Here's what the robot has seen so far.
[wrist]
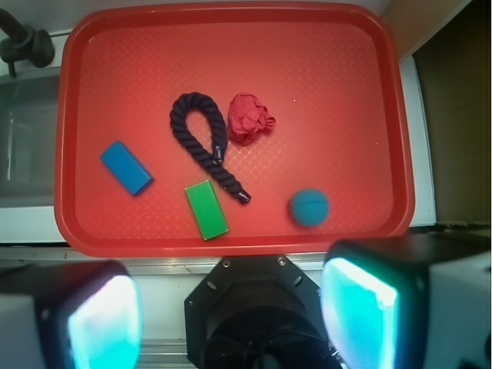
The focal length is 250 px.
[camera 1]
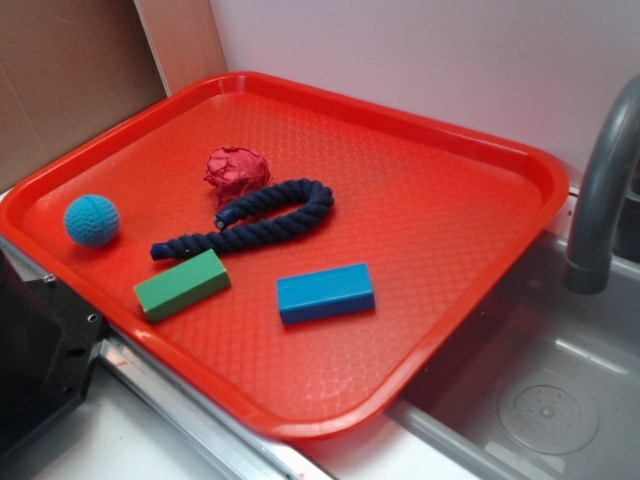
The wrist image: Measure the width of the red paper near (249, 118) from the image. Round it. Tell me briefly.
The red paper near (249, 118) is approximately 0.05 m in width.
